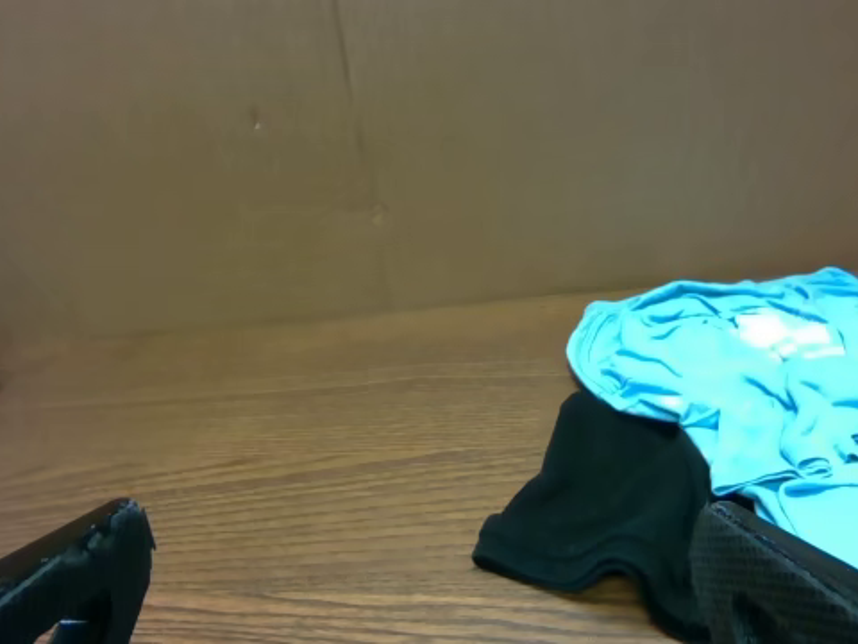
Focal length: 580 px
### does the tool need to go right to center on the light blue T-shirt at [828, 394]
yes

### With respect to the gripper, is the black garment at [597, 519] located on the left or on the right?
right

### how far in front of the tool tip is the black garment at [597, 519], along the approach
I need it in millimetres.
181 mm

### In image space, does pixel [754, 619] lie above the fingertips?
no

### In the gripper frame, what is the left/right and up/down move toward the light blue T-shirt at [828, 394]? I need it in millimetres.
249 mm to the right / 117 mm down

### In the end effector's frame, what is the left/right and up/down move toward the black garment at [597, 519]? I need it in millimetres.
100 mm to the right / 169 mm down

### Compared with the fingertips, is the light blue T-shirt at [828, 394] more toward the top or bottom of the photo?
top

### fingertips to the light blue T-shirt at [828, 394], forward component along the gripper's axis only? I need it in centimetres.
23.2 cm

